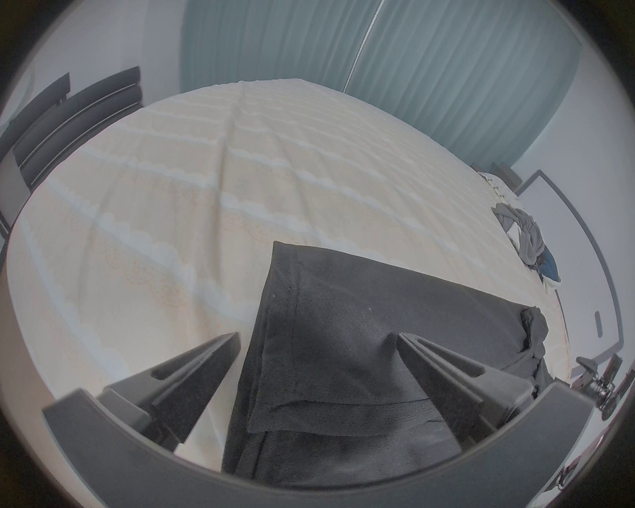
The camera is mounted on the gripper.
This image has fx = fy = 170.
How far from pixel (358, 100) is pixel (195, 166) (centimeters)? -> ~114 cm
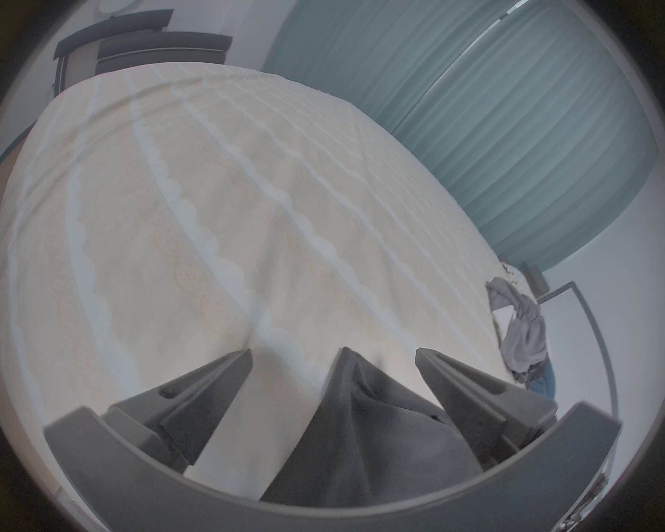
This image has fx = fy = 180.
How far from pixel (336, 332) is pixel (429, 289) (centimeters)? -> ~15 cm
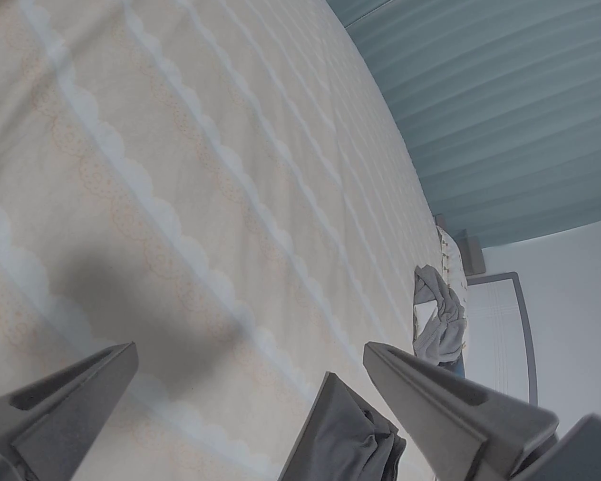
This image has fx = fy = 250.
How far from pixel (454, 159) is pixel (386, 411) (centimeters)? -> ~150 cm
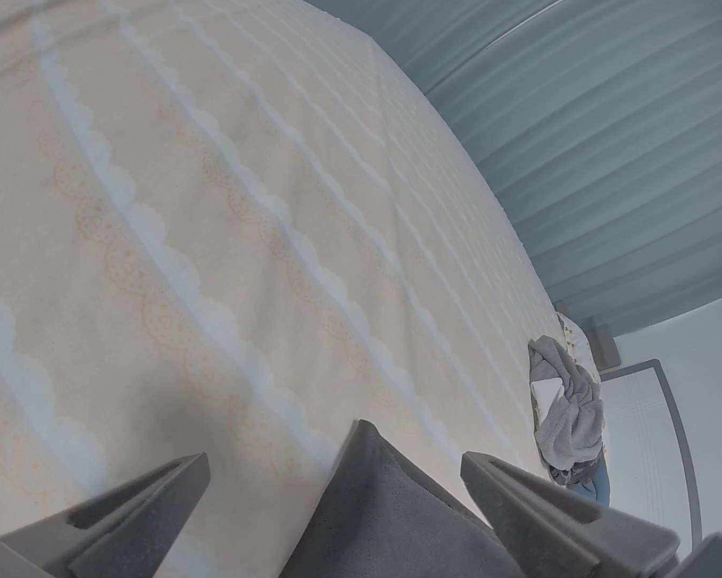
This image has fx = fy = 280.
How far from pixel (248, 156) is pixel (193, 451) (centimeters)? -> ~18 cm
